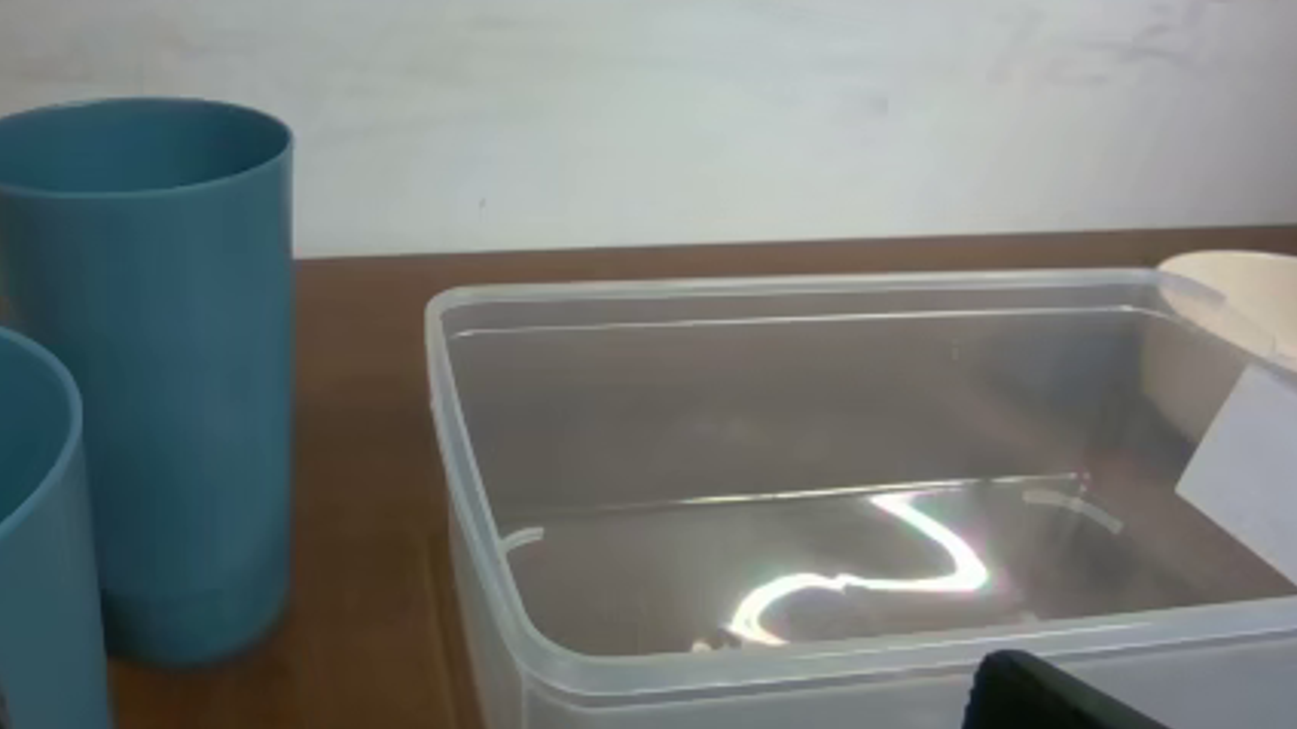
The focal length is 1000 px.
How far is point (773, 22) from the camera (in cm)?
61.8
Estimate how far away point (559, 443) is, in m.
0.389
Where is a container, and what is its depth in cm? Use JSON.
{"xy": [819, 483], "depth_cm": 42.8}
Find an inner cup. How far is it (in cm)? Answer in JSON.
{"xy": [126, 144], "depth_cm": 30.9}
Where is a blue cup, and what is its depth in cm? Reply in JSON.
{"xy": [169, 248], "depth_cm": 24.5}
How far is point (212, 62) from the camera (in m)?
0.557
